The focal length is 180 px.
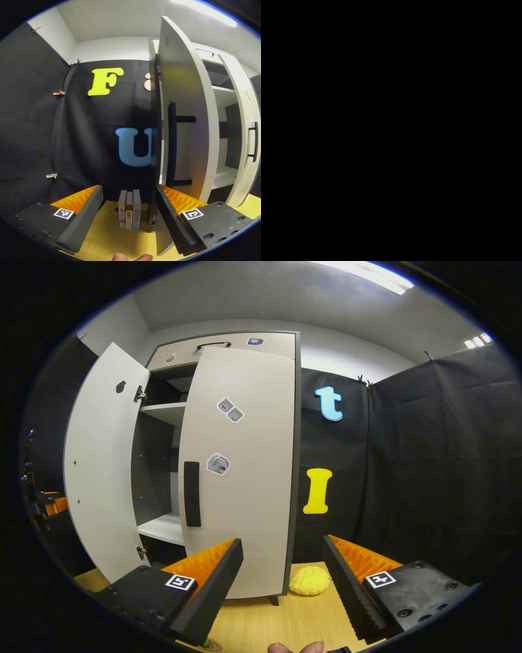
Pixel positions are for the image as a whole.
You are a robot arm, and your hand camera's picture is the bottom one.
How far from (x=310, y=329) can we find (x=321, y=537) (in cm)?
244.4

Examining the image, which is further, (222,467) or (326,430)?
(326,430)

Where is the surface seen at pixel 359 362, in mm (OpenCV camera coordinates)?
(1088, -1248, 1476)

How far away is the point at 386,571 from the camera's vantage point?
55mm

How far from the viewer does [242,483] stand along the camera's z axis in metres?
0.391

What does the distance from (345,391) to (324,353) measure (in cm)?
70.0

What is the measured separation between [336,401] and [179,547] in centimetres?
137.7

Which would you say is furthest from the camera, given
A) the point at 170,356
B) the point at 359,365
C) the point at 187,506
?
the point at 359,365

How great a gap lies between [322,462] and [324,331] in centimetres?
197.6

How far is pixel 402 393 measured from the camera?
0.781 metres

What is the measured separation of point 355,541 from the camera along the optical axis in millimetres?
984

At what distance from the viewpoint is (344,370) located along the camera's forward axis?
119.8 centimetres

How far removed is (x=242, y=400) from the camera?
0.401 m

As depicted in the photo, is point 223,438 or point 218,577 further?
point 223,438

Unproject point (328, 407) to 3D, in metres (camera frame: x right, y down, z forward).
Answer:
(0.445, -0.371, 1.057)

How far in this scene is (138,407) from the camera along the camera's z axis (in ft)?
1.421

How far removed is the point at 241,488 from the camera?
1.279 feet
